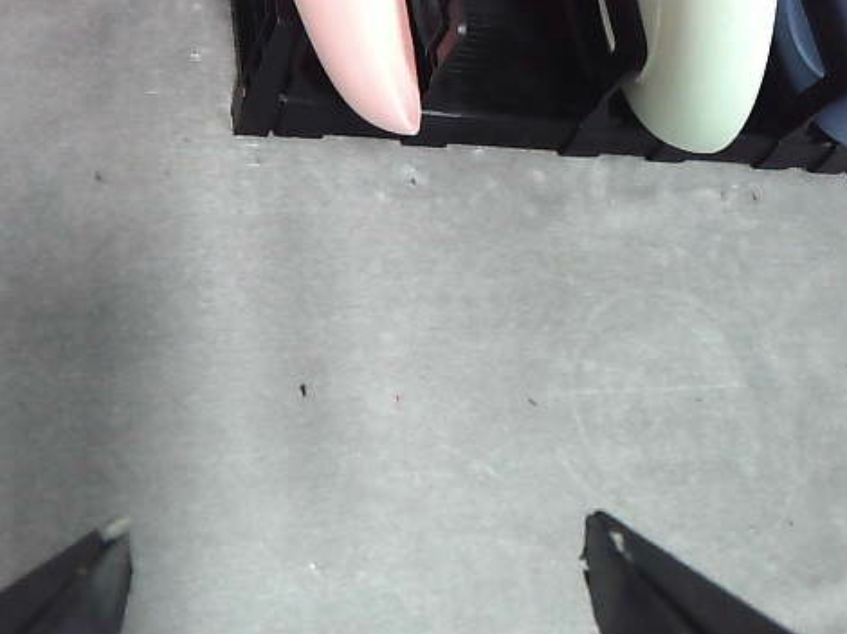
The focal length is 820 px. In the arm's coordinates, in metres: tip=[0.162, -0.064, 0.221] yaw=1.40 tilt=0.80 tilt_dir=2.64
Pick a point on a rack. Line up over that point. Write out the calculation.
Rack: pixel (509, 58)
Where the gripper would land: (187, 627)
Gap right in the image ≈ 0.139 m
Gap up in the image ≈ 0.277 m
Image right, in the arm's axes = (cos(yaw), sin(yaw)) = (cos(1.40), sin(1.40)) = (0.170, 0.985)
Image up, in the arm's axes = (-sin(yaw), cos(yaw)) = (-0.985, 0.170)
Move = gap right × image right + gap up × image up = 0.139 × (0.170, 0.985) + 0.277 × (-0.985, 0.170) = (-0.249, 0.184) m
Target = tip + move = (0.162, -0.064) + (-0.249, 0.184) = (-0.087, 0.120) m
Length of the move = √((-0.249)² + 0.184²) = 0.310 m
Lined up to begin with (within 0.02 m)? 0.310 ≥ 0.02, so no
